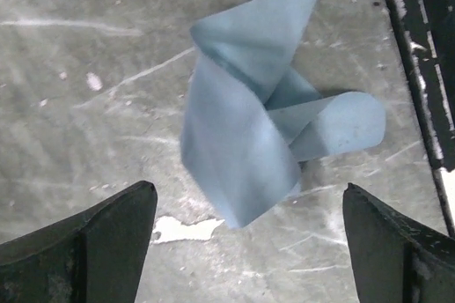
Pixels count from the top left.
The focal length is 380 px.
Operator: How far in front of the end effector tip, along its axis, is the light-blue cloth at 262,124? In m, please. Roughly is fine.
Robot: 0.01 m.
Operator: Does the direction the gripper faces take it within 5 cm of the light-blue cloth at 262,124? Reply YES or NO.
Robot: YES.
